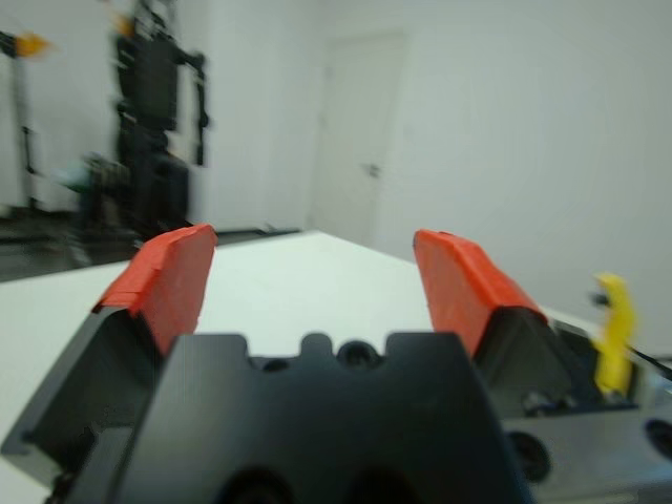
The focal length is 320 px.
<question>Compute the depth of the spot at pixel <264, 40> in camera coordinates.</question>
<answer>Around 9.6 ft</answer>
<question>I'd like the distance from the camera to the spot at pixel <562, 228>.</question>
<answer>Around 6.7 ft</answer>
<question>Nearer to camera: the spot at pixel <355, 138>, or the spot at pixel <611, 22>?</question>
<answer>The spot at pixel <611, 22></answer>
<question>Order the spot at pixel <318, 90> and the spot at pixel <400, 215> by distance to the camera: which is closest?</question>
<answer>The spot at pixel <400, 215></answer>
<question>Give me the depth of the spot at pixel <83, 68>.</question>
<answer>Around 8.2 ft</answer>
